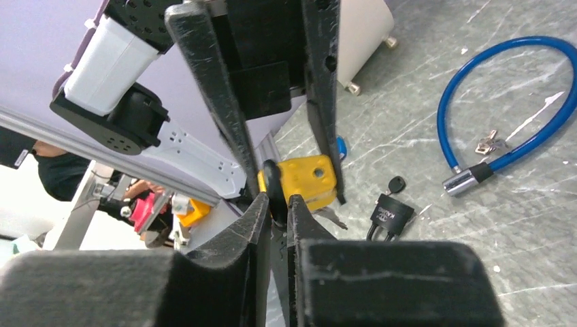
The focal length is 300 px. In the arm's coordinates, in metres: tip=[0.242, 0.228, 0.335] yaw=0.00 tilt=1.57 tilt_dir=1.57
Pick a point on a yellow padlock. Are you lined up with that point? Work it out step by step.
Yellow padlock: pixel (307, 172)
Where the gripper would land if lowered straight down: (502, 311)
Gap right in the image: about 0.000 m
Gap up in the image: about 0.028 m
Image right, in the arm's axes = (cos(yaw), sin(yaw)) = (cos(0.00), sin(0.00)) = (1.000, 0.000)
Image up, in the arm's axes = (-sin(yaw), cos(yaw)) = (0.000, 1.000)
Move = gap right * image right + gap up * image up = 0.000 * (1.000, 0.000) + 0.028 * (0.000, 1.000) = (0.000, 0.028) m
New position = tip + move = (0.242, 0.228) + (0.000, 0.028) = (0.242, 0.256) m
Distance to move = sqrt(0.000^2 + 0.028^2) = 0.028 m
Lined up (within 0.02 m)? 0.028 >= 0.02, so no
